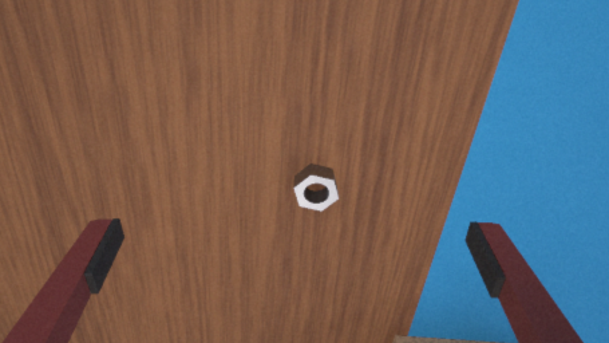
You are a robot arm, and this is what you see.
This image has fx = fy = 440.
Query: right shift needed to reach pixel <35, 215>?
Result: no
Query: How far do I need to slide sideways to line up with the nut located at <316, 196>?
Result: Something like 9 mm to the right.
Query: If the end effector travels 19 mm straight along where it's pointed, does it stop short of the nut located at <316, 196>?
Result: yes
Query: What's the approach distance from the fingertips to pixel <35, 215>?
Result: Approximately 50 mm.
